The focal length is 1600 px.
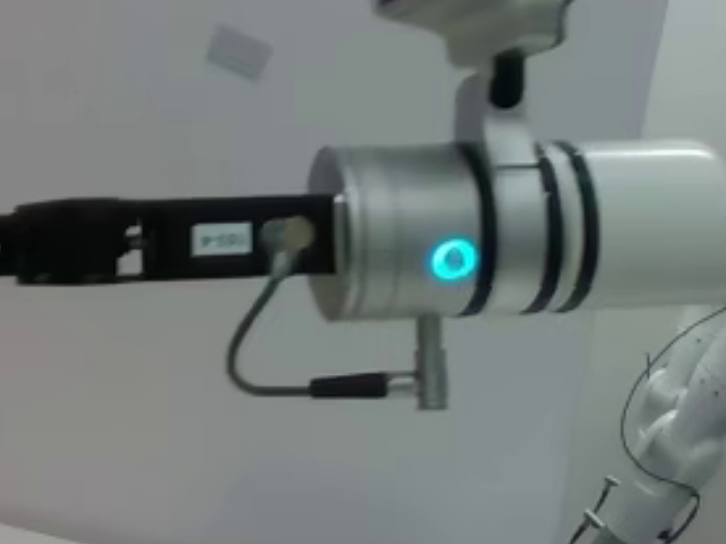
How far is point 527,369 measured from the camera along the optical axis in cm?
80.2

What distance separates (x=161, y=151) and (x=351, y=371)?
0.15 m

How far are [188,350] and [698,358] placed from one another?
1.33m

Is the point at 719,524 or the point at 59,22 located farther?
the point at 719,524

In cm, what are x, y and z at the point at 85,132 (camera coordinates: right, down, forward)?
(-14.2, -7.1, 81.4)

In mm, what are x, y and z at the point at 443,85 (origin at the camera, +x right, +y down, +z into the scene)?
(40, -92, 790)

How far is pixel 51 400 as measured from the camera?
83.2 cm

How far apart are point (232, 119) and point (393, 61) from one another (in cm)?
8.6

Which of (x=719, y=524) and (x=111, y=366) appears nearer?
(x=111, y=366)

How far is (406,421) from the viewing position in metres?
0.81

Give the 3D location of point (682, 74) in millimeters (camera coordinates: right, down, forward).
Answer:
(504, -313, 2549)

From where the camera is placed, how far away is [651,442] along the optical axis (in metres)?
2.03

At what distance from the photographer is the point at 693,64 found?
2545 millimetres

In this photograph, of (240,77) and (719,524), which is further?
(719,524)

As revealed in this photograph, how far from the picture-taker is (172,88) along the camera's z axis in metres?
0.81

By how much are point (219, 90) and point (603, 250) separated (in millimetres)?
306

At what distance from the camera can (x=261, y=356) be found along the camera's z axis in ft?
2.68

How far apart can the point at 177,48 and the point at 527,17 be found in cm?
30.6

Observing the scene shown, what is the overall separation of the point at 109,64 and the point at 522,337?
250 millimetres

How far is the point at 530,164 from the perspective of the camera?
551 millimetres

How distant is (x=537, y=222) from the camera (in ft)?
1.79
